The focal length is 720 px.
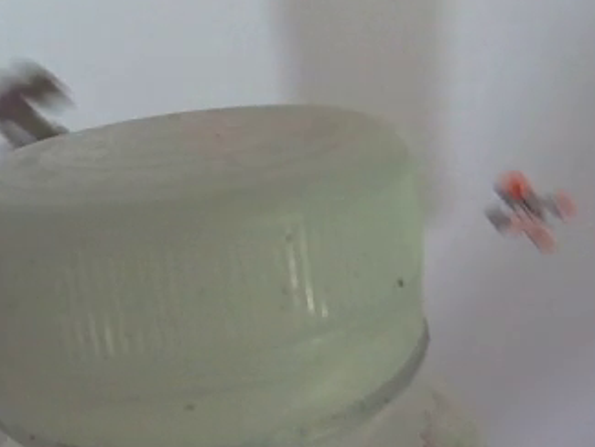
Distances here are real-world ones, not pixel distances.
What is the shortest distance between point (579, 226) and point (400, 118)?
17.5cm

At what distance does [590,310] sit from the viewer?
573 millimetres

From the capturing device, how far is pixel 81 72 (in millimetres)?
367

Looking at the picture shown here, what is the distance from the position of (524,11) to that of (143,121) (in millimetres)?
221

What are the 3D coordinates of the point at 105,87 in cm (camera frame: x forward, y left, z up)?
(37.5, 10.0, 7.1)

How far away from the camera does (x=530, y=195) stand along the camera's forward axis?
0.494m

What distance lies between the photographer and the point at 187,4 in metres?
0.366

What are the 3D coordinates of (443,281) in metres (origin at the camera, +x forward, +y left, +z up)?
(0.514, -0.102, -0.041)

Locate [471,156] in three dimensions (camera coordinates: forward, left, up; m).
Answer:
(0.465, -0.108, 0.041)

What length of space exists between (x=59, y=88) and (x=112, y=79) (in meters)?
0.027

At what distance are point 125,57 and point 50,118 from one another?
0.051 meters

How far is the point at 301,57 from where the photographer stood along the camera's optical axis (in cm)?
39.9

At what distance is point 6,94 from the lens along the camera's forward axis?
36.1 cm

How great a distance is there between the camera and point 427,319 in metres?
0.518

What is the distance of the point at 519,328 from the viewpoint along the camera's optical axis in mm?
561

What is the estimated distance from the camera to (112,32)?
362 millimetres

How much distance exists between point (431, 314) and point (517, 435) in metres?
0.188

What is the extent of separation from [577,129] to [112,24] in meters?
0.296
